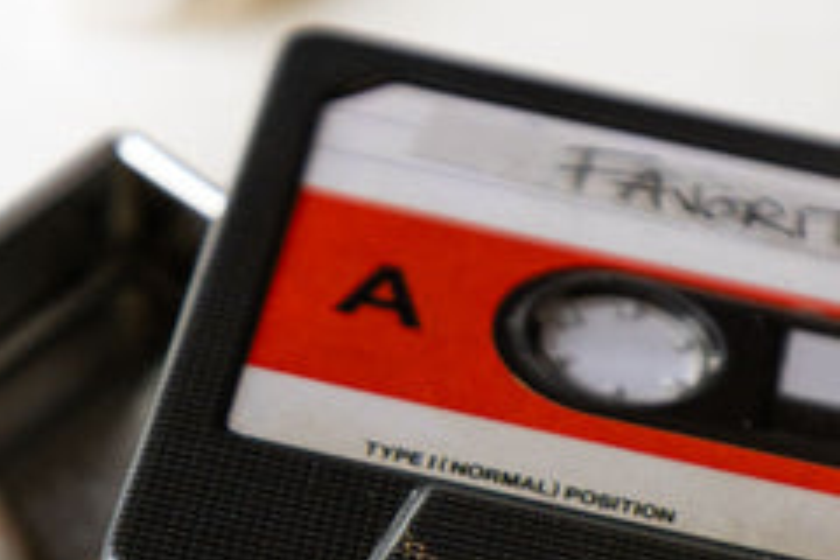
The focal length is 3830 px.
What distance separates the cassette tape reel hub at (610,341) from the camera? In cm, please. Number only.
27.1

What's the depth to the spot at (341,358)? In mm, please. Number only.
263

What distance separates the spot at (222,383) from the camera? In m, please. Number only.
0.261

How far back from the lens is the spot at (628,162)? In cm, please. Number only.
27.8

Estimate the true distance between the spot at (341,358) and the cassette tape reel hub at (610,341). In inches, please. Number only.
0.8

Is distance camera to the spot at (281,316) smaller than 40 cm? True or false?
True.

